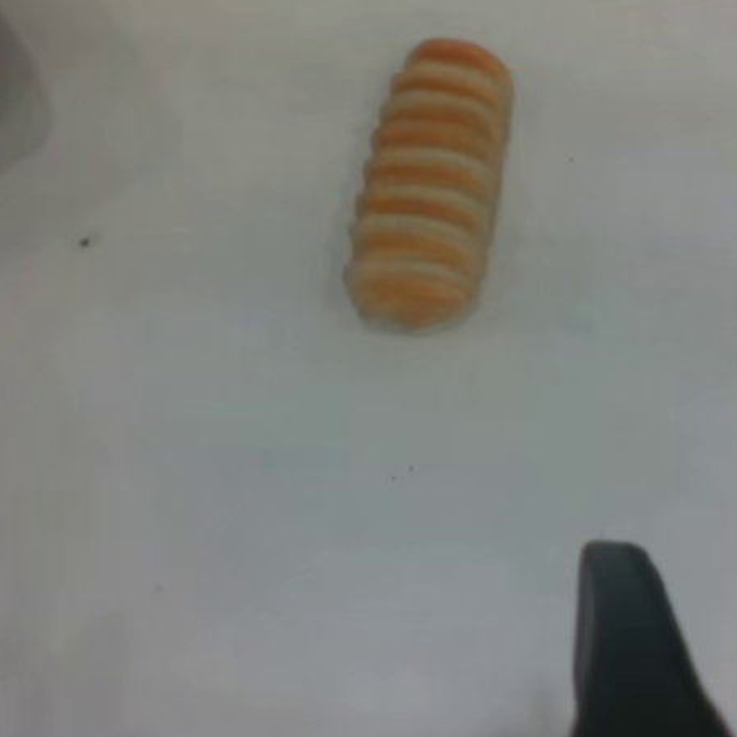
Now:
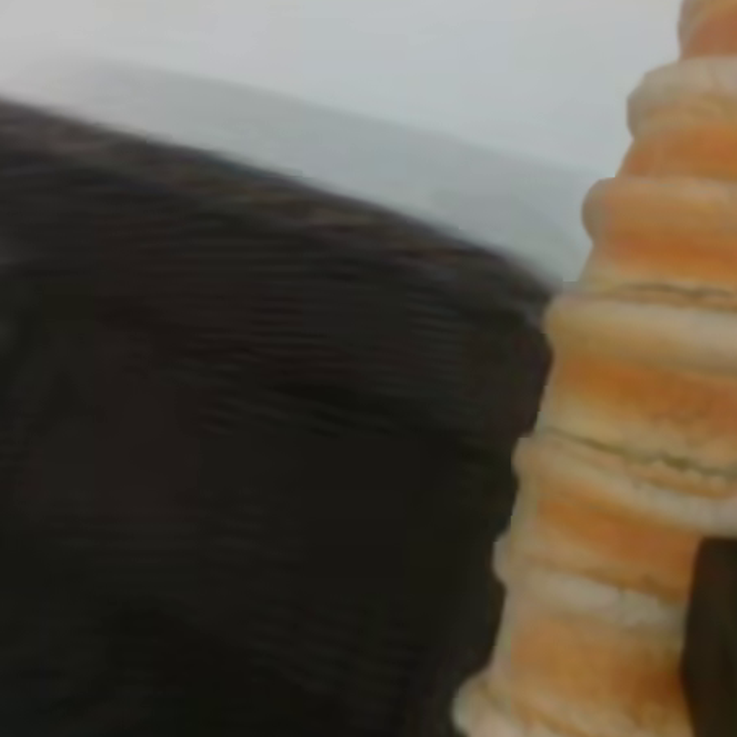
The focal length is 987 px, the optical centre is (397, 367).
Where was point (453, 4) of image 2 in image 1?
out of view
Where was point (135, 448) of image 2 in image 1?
out of view
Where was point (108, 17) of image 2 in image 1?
out of view
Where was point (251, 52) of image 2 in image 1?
out of view
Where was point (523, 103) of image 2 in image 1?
out of view
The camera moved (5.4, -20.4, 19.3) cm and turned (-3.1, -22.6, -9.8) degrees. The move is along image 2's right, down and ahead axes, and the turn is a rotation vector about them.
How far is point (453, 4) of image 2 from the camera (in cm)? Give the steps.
Match in image 1: out of view, so can't triangulate
Estimated depth ~ 38.2 cm
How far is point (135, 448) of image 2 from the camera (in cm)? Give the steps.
Match in image 1: out of view, so can't triangulate
Estimated depth ~ 35.9 cm
